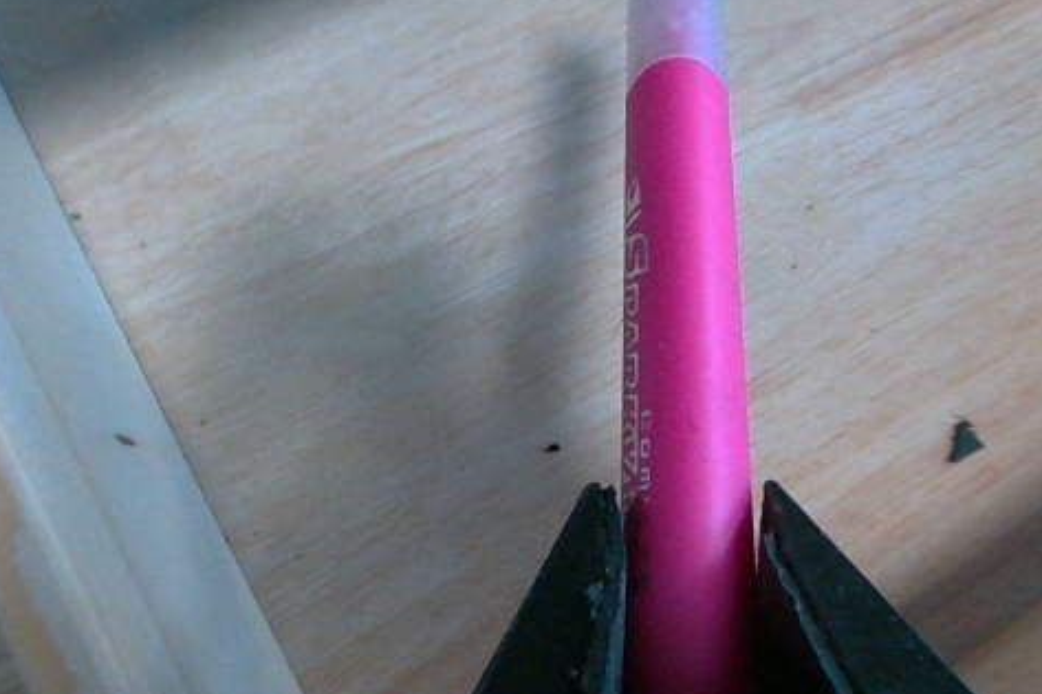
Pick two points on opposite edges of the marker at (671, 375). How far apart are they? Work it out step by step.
True span: about 1.5 cm
Endpoints: (624, 375), (745, 375)
Span in the image = 745 - 624 = 121 px
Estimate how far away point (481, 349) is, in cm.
19.0
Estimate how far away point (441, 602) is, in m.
0.176
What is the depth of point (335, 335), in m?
0.188
